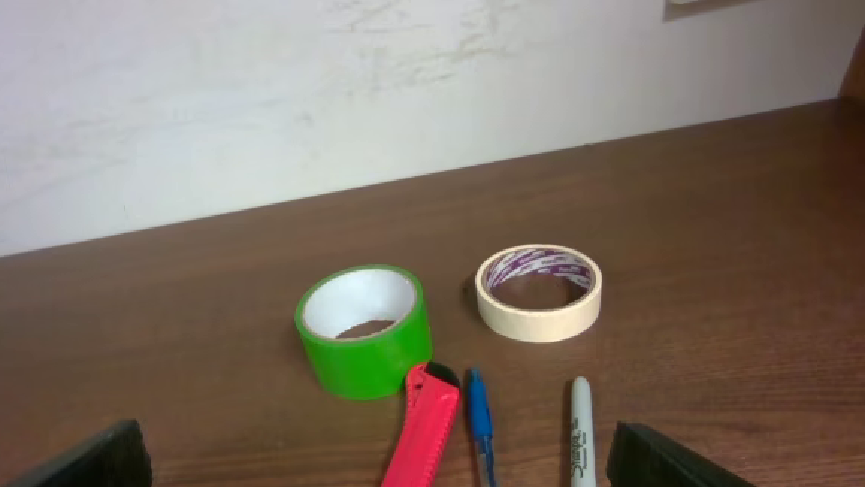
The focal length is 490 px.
Seen from the camera, the orange cutter seen at [414, 463] lies at a depth of 26.7 cm.
Lining my fingers up with the orange cutter seen at [414, 463] takes a sideways move of 1.7 cm to the right.
Going by the hand-eye camera, the hand must shift toward the orange cutter seen at [414, 463] down.
